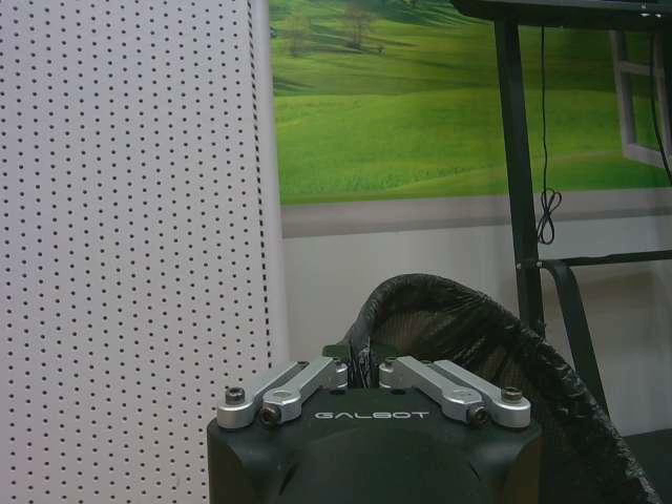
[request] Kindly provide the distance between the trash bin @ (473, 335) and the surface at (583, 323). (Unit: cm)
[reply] roughly 68.1 cm
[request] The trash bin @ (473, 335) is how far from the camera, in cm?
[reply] Around 32.5 cm.
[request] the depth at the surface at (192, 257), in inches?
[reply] 20.1 in from the camera.
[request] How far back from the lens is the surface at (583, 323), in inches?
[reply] 34.0 in.
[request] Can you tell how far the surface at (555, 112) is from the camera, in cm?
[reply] I'd say 118.9 cm.
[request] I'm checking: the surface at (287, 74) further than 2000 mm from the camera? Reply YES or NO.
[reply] NO.
